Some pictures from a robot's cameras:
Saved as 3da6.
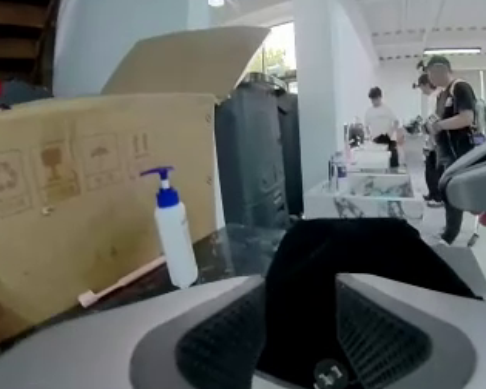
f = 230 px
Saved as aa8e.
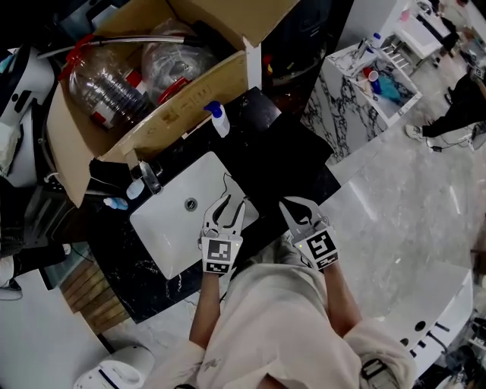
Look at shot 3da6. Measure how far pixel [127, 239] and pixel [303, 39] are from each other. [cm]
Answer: Best guess: 141.5 cm.
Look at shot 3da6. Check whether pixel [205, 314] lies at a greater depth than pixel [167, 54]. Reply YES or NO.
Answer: NO
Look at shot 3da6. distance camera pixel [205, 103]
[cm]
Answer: It's 41.4 cm away.
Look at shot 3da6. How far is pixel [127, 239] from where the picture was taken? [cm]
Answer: The depth is 35.7 cm.
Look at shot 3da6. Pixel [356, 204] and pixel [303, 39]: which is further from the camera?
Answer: That would be pixel [303, 39].
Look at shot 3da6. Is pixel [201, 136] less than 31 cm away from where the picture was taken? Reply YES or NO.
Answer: NO
